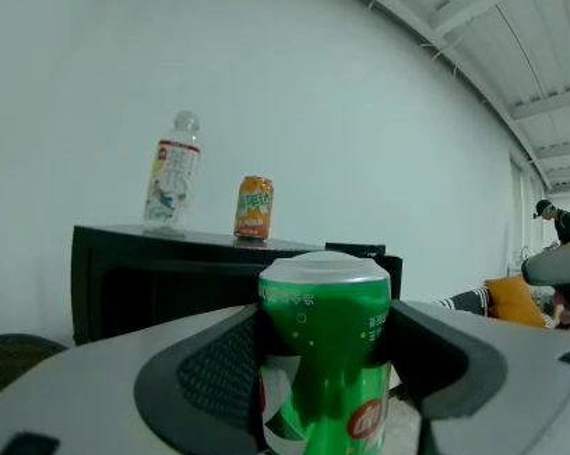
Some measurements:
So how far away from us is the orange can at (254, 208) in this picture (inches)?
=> 15 inches
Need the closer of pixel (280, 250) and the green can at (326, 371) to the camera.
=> the green can at (326, 371)
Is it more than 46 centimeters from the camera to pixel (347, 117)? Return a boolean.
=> true
